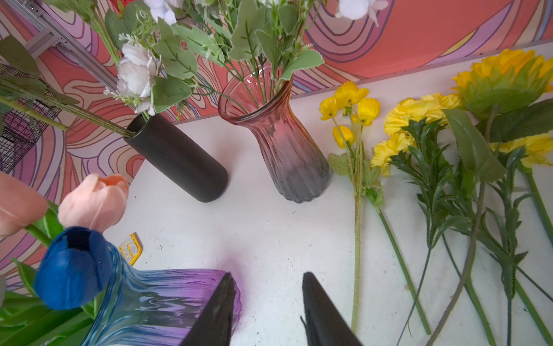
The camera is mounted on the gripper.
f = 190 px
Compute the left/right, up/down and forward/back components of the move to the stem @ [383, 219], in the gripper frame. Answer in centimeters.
The fingertips will meet the stem @ [383, 219] after a gripper-frame move of 17.4 centimeters to the right, 10.2 centimeters down and 17.2 centimeters forward.
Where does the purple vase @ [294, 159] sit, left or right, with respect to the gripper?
For alignment with the purple vase @ [294, 159], the direction of travel is right.
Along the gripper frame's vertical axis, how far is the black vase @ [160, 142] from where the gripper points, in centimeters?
The TCP, moving up or down in the gripper frame to center on the black vase @ [160, 142], needs to go 2.4 centimeters down.
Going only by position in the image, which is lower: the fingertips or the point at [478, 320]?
In the image, the point at [478, 320] appears lower than the fingertips.
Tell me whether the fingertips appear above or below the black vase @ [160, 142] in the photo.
In the photo, the fingertips are below the black vase @ [160, 142].
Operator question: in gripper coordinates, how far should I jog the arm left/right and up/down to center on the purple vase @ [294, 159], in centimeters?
To line the gripper up with the purple vase @ [294, 159] in its own frame, it should move 3.9 centimeters to the right and 2.6 centimeters down.
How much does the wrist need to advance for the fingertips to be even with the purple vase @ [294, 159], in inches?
Depth-wise, along the approach, the purple vase @ [294, 159] lies in front of the fingers by 8.2 inches.
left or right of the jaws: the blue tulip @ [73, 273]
To grasp the blue tulip @ [73, 273], the jaws have to slide left.
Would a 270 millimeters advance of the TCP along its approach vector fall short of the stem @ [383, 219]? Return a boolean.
False
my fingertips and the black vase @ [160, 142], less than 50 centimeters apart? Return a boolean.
True
